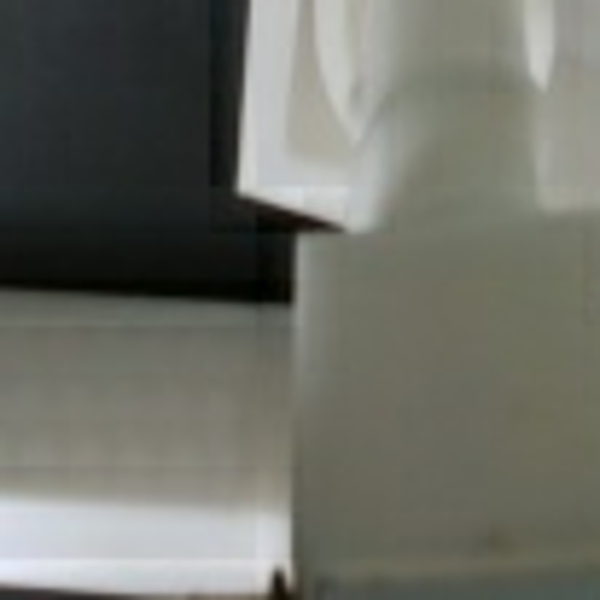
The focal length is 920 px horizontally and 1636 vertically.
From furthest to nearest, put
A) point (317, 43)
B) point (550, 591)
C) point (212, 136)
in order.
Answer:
1. point (212, 136)
2. point (317, 43)
3. point (550, 591)

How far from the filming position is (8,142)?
0.188m

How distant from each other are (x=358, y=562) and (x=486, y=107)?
0.027 m

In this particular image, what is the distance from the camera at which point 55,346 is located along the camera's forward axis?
203 mm

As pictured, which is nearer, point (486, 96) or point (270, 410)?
point (486, 96)

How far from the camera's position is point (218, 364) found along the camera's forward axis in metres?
0.198

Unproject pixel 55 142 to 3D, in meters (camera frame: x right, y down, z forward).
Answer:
(-0.047, -0.018, 0.186)

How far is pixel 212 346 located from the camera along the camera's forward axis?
0.199 meters

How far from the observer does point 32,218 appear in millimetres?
197

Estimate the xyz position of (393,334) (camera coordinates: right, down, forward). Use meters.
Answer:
(0.008, 0.002, 0.077)

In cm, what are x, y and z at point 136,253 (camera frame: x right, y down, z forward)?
(-3.4, -0.6, 19.7)

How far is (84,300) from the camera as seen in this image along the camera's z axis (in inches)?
8.10

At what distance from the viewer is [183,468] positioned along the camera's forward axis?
191mm

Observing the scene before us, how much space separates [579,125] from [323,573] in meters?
0.081

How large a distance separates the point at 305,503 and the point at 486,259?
0.063 ft

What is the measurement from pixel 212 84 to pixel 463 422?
0.347 feet

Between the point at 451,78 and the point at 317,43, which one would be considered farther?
the point at 317,43

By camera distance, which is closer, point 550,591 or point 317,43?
point 550,591

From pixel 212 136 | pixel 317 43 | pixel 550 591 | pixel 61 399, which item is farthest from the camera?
pixel 61 399

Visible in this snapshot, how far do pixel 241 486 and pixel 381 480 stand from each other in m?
0.117

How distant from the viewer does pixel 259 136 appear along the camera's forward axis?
12.8cm

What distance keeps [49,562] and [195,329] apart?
1.52 inches

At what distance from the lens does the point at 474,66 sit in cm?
8.5
